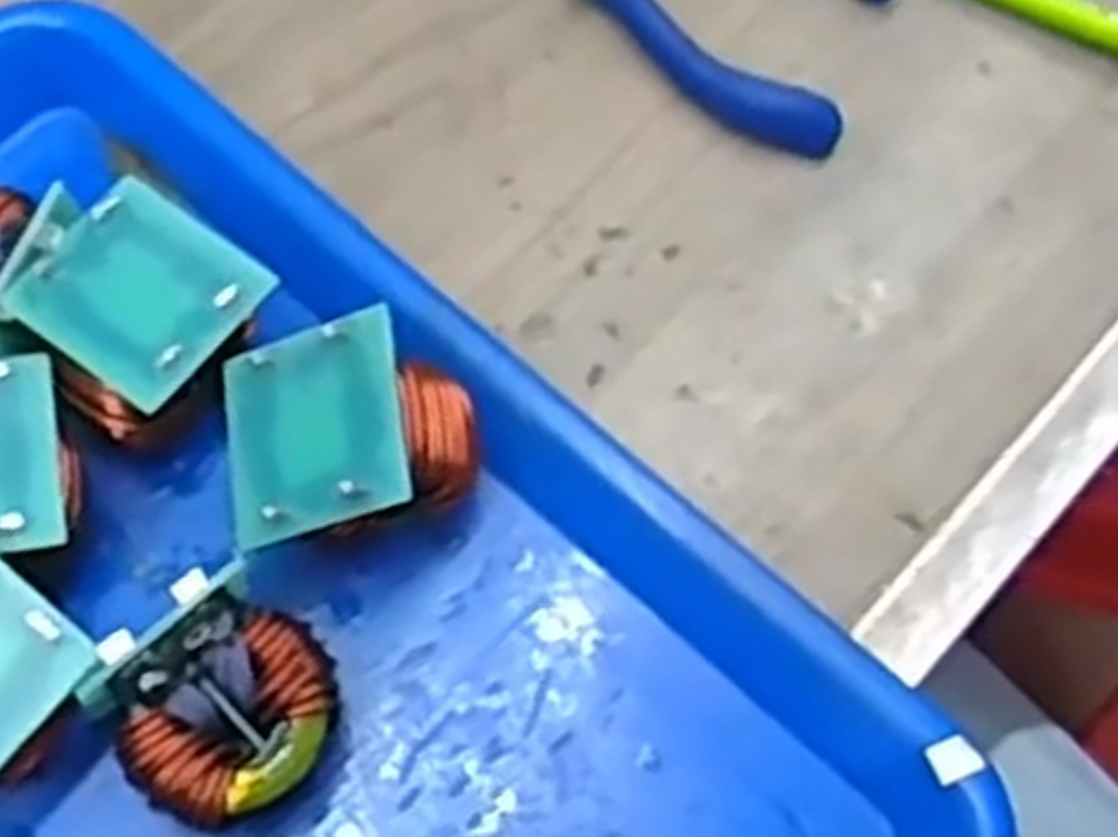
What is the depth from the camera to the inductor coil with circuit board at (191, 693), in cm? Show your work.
Opposite edges: (173, 586), (317, 766)
Actual size across the view: about 5.1 cm
Apparent size = sqrt((317 - 173)^2 + (766 - 586)^2) = 231 px
Focal length: about 1670 px
Depth = focal length * actual size / apparent size = 1670 * 5.1 / 231 = 36.9 cm
